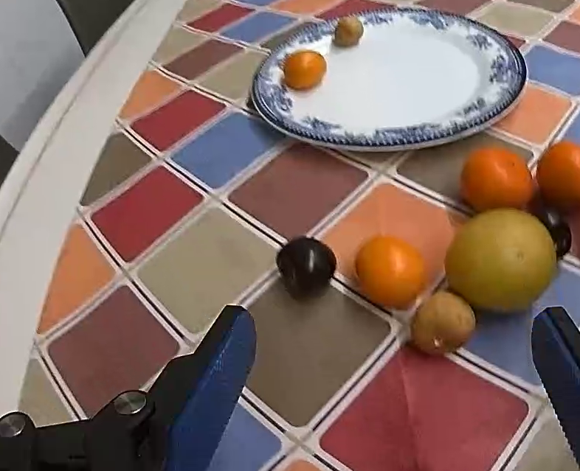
distance camera pixel <266, 396>
In mm, please. Reply in plain English. The depth of pixel <266, 396> is 201 millimetres.
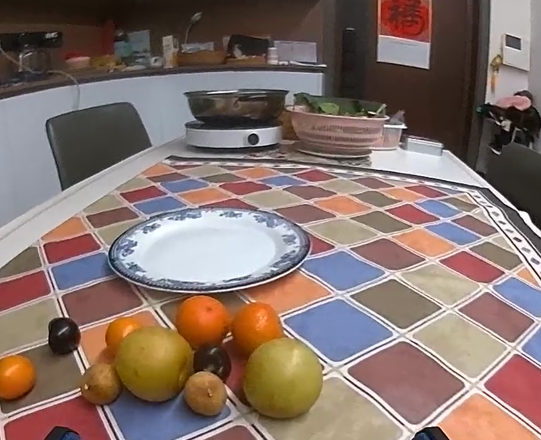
distance camera pixel <410, 416>
In mm, please. Reply in plain English. The depth of pixel <410, 416> is 220 millimetres.
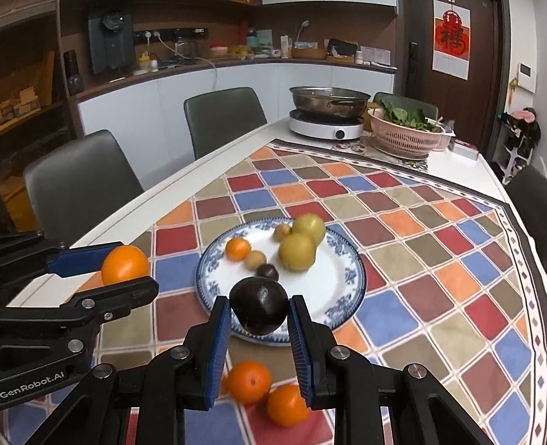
distance camera pixel <306, 125>
In mm, please. Reply in plain English. The depth of pixel <306, 125> is 743 millimetres.
